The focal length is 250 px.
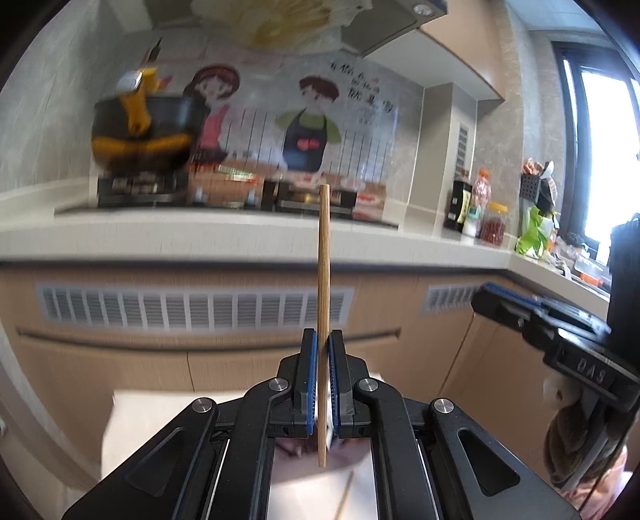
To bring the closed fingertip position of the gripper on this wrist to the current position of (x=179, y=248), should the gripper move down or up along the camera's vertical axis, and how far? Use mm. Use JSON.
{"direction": "up", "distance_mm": 63}

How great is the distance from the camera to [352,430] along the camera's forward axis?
0.07 metres

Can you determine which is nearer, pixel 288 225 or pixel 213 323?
pixel 288 225

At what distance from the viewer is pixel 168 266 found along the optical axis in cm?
29.6

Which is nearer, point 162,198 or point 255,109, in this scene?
point 162,198

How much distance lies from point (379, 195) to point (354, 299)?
72.2cm

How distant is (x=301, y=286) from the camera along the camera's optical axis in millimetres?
388

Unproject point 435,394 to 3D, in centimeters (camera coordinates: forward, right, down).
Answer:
(77.3, 43.4, 46.8)

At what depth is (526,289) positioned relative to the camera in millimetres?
557

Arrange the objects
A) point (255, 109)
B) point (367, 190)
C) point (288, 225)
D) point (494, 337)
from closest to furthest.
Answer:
point (288, 225)
point (494, 337)
point (255, 109)
point (367, 190)

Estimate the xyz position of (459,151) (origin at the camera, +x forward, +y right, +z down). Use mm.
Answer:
(867, 611, -523)

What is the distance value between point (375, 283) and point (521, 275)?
20.32 inches

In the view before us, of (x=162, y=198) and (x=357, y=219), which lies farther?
(x=357, y=219)

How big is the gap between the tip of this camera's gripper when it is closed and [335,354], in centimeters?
3.4

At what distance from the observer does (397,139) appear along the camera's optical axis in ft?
3.12

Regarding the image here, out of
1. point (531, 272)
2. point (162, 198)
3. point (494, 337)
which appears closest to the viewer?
point (162, 198)

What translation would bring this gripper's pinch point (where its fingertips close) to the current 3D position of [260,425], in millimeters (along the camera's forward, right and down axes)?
(-71, -17, 10)

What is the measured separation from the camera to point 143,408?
11.88 inches

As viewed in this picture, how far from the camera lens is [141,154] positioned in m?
0.35

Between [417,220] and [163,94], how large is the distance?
1045 mm

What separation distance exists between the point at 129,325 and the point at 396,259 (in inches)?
18.06

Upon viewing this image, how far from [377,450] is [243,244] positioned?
0.29 meters

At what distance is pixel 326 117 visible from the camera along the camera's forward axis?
2.668 feet

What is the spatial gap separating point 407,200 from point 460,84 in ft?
2.12

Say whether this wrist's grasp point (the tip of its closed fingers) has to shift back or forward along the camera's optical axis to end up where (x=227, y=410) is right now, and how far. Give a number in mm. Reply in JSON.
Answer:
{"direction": "back", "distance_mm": 62}

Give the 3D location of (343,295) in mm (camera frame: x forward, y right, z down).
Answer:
(426, 38, 44)

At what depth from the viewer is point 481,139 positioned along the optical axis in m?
0.84
